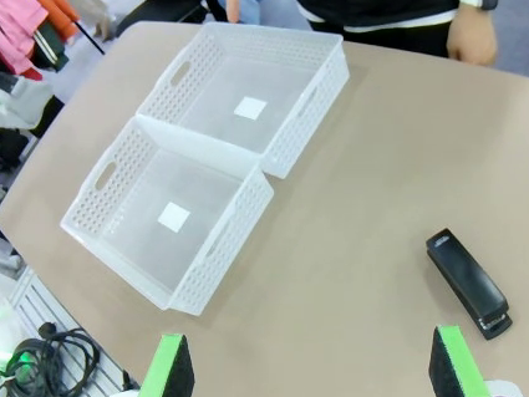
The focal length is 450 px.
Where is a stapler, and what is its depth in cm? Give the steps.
Position in the image: (468, 283)
Edges: (454, 293), (484, 272)
Size in the image = √((484 − 454)² + (293 − 272)²) = 37 px
Physical size ≈ 3.4 cm
Distance from the camera = focal length × physical size / size in the image = 450 × 3.4 / 37 = 41.4 cm
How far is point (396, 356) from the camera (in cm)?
44.9
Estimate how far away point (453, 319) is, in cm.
44.4
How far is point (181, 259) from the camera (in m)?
0.611
